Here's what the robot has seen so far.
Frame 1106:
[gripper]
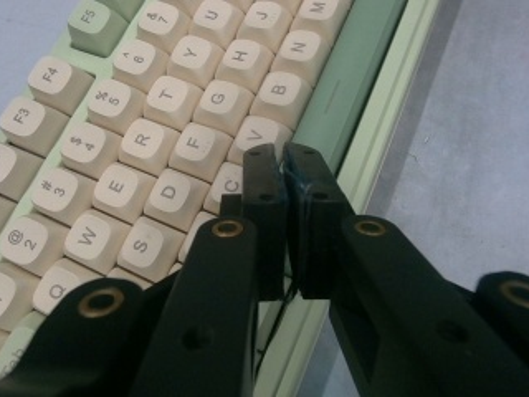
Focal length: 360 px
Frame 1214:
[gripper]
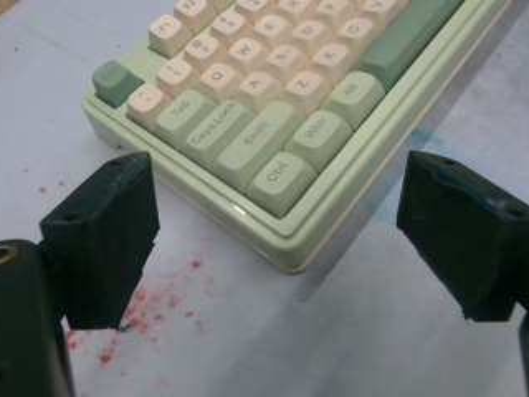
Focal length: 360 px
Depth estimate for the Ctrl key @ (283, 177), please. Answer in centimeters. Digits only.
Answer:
12.8
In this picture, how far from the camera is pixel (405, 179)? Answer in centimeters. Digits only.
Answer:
10.5
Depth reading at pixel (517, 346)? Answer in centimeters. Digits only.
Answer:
11.2
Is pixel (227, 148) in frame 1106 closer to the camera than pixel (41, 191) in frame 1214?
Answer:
Yes.
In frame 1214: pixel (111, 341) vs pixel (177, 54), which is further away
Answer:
pixel (177, 54)
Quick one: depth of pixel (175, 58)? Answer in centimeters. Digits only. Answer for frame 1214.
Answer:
16.8
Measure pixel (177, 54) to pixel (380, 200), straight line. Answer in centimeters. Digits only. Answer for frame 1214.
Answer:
12.3
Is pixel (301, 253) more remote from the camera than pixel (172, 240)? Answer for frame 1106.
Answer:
No.
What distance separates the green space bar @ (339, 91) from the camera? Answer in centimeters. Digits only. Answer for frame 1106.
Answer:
12.0
